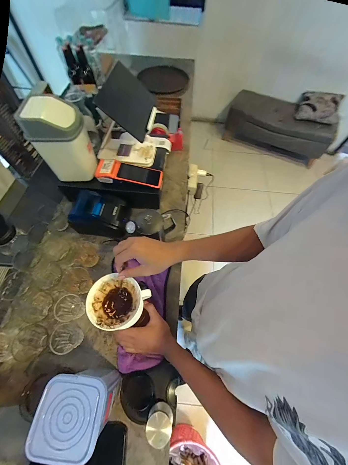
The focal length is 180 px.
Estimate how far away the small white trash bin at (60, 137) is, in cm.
56.5
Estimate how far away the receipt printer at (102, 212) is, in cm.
64.1
